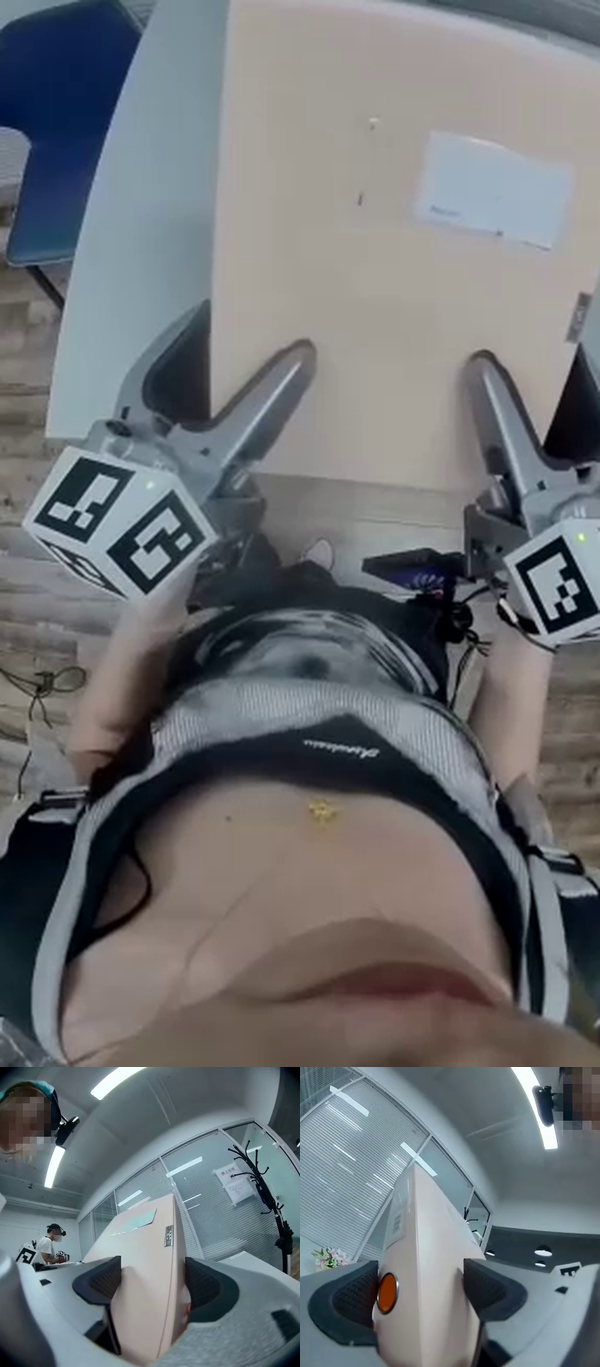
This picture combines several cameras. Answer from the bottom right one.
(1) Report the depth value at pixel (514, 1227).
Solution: 221.3 cm.
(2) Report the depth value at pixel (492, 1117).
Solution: 165.8 cm.
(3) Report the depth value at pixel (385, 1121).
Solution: 78.0 cm.
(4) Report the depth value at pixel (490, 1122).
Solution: 176.2 cm.
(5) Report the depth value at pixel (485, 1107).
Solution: 152.3 cm.
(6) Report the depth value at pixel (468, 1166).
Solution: 176.8 cm.
